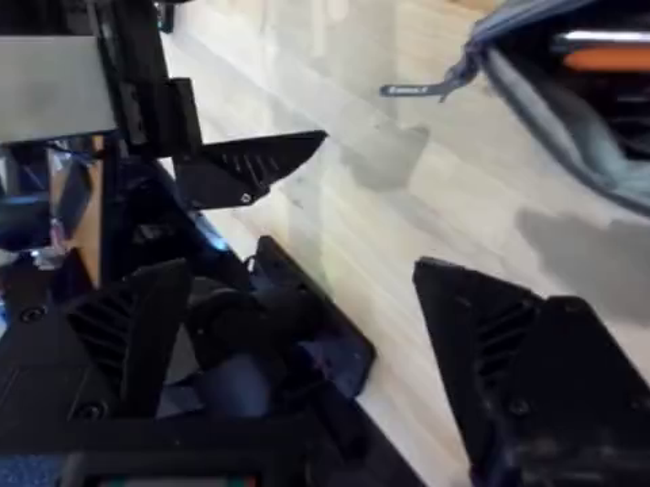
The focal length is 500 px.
Query: Identify whichever of the spot at pixel column 522, row 104 and the spot at pixel column 333, row 300 lies farther from the camera.
(a) the spot at pixel column 522, row 104
(b) the spot at pixel column 333, row 300
Result: (b) the spot at pixel column 333, row 300
Query: Estimate how far from the lens the spot at pixel column 199, row 104 is.
(a) 657 mm
(b) 1247 mm
(c) 346 mm
(d) 2365 mm
Result: (a) 657 mm
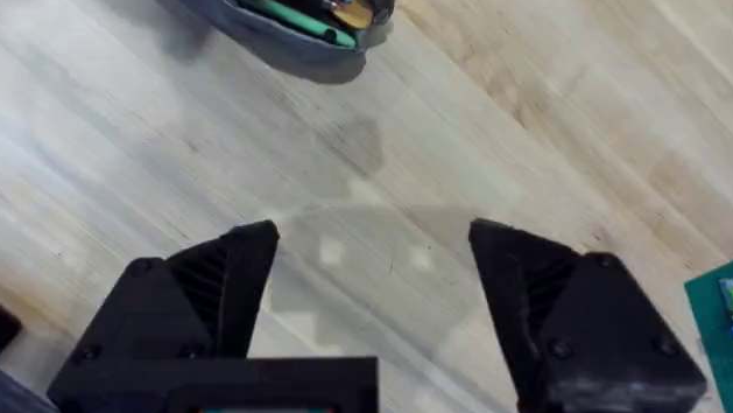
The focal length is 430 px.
Query: Identify whichever of the spot at pixel column 148, row 291 and the spot at pixel column 48, row 194 lies farther from the camera.
(a) the spot at pixel column 48, row 194
(b) the spot at pixel column 148, row 291
Result: (a) the spot at pixel column 48, row 194
Query: Estimate how far from the lens the spot at pixel column 479, row 64 is.
(a) 125 mm
(b) 392 mm
(c) 221 mm
Result: (b) 392 mm
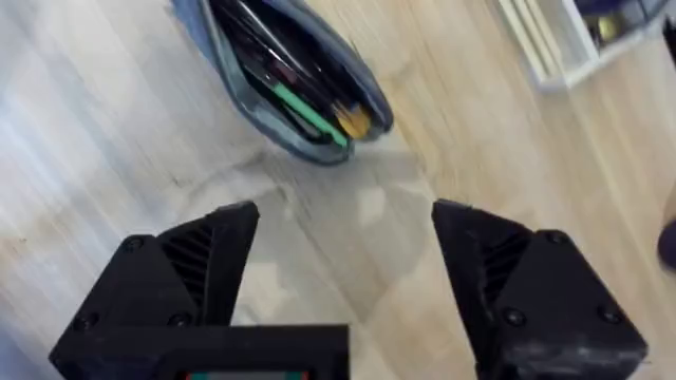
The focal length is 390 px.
Query: Identify whichever of the spot at pixel column 496, row 230 and the spot at pixel column 498, row 171 lies farther from the camera.
(a) the spot at pixel column 498, row 171
(b) the spot at pixel column 496, row 230
Result: (a) the spot at pixel column 498, row 171
Query: Estimate how far from the lens the spot at pixel column 186, row 50 is.
(a) 159 mm
(b) 347 mm
Result: (b) 347 mm
